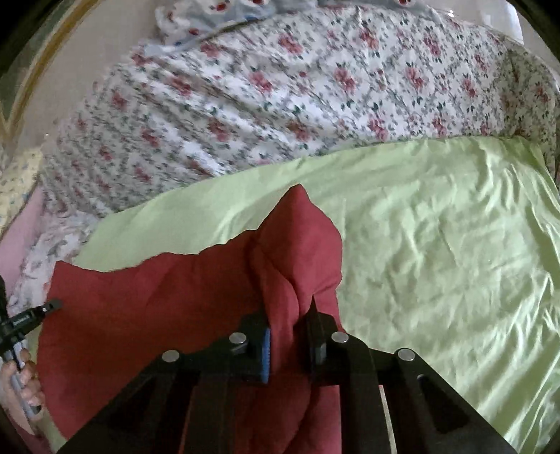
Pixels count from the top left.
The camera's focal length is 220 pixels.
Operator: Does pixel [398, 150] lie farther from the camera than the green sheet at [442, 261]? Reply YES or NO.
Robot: YES.
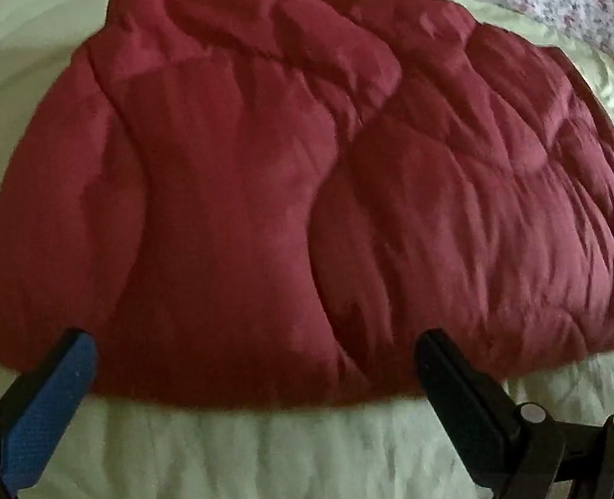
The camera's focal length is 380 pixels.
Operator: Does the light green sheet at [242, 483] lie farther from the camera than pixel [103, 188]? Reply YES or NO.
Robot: YES.
